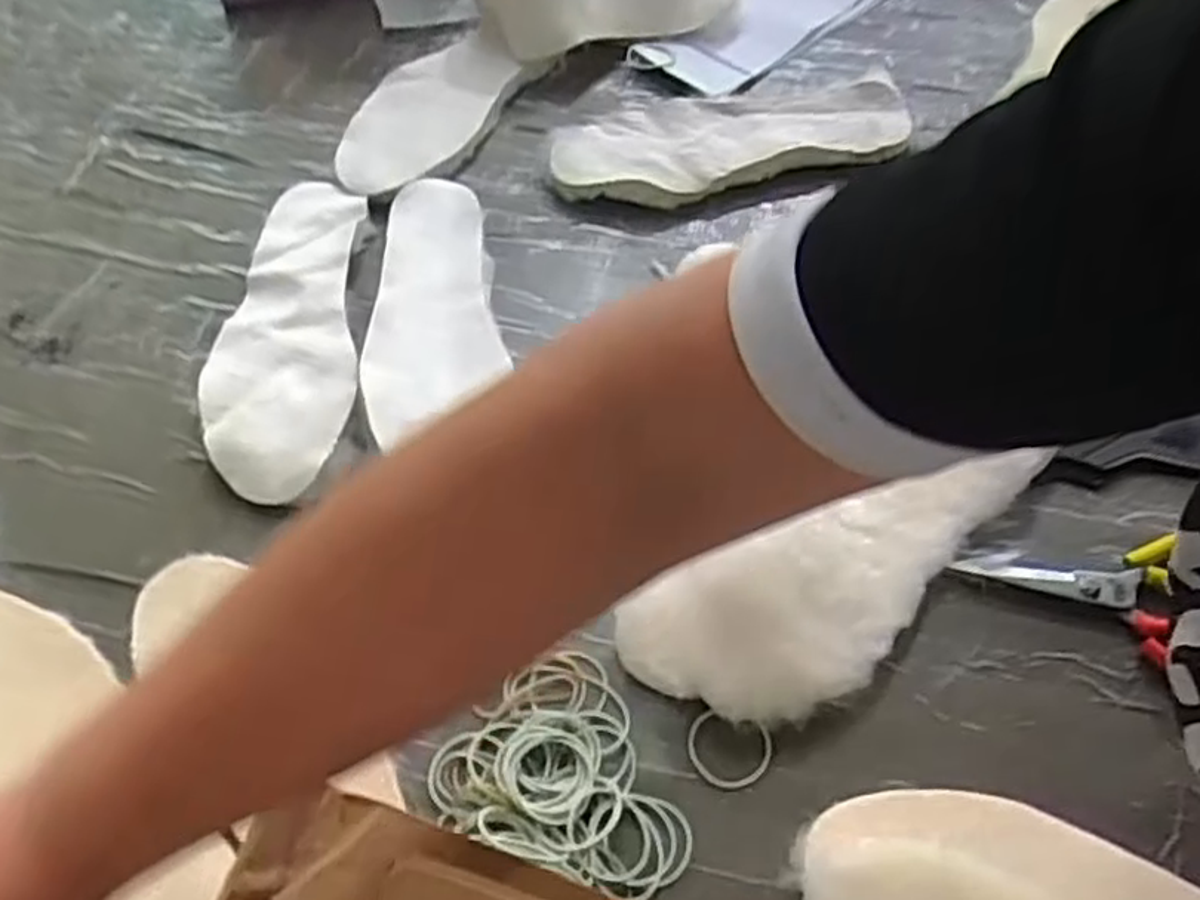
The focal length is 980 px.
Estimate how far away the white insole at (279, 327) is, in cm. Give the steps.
Opposite edges: (364, 197), (236, 495)
Physical size ≈ 21.3 cm
Size in the image = sqrt((364 - 236)^2 + (495 - 197)^2) = 324 px
Distance = focal length * physical size / size in the image = 980 * 21.3 / 324 = 64.4 cm
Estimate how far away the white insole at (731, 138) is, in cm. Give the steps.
Opposite edges: (551, 181), (903, 98)
Physical size ≈ 27.4 cm
Size in the image = sqrt((903 - 551)^2 + (181 - 98)^2) = 362 px
Distance = focal length * physical size / size in the image = 980 * 27.4 / 362 = 74.2 cm
